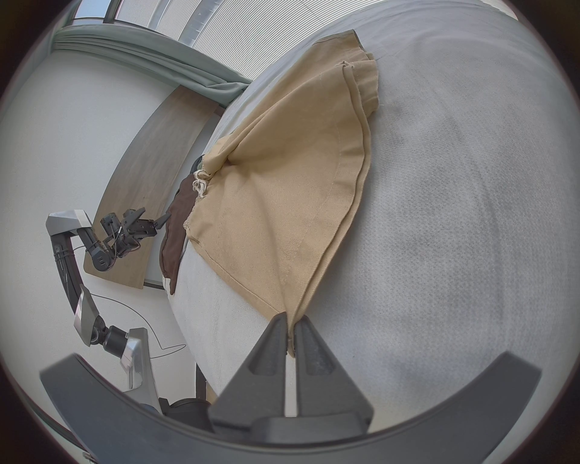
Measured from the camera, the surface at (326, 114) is 4.0in away.
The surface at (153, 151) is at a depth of 28.8in.
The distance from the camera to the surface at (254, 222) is 6.4in.
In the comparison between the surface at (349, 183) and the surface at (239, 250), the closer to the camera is the surface at (349, 183).
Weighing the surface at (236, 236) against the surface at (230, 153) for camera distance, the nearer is the surface at (236, 236).
